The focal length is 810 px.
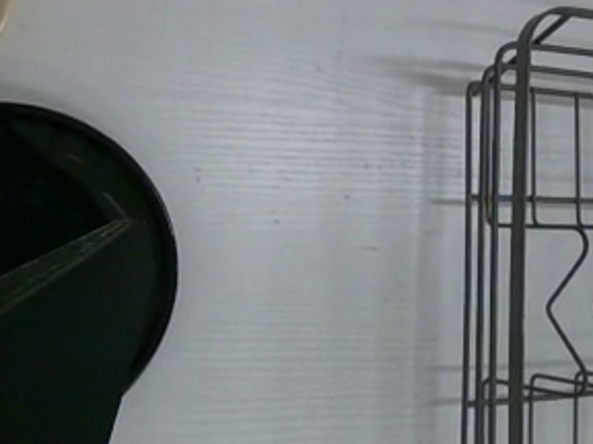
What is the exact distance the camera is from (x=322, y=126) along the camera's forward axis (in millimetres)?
424

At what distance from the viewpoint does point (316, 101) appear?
423 mm

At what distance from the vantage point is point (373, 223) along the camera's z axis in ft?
1.416

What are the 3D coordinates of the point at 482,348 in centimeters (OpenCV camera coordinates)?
(10.4, 7.0, 44.4)

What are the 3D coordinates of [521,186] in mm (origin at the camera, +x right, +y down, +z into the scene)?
(99, -16, 344)

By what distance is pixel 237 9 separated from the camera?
41.1 centimetres

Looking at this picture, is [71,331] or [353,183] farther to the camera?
[353,183]

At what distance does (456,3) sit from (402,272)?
157mm

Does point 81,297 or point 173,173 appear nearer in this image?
point 81,297

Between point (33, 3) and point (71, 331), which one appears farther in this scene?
point (33, 3)

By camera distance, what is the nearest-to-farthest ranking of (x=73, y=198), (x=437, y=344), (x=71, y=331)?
(x=71, y=331), (x=73, y=198), (x=437, y=344)

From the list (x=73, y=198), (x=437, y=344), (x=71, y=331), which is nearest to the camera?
(x=71, y=331)

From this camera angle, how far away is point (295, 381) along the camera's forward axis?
0.419m

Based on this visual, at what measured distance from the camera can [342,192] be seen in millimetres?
427

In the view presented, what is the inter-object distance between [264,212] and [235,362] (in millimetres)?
75

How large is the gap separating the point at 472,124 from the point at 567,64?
78mm

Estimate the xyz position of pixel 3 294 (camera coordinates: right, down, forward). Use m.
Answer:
(-0.038, 0.009, 0.113)

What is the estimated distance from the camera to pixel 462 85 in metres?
0.448

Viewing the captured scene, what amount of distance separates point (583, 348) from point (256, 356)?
0.647 feet

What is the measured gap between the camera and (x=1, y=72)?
1.249ft

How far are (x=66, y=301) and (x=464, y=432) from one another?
359mm

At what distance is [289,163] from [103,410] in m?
0.287

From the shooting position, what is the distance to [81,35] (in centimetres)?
39.0
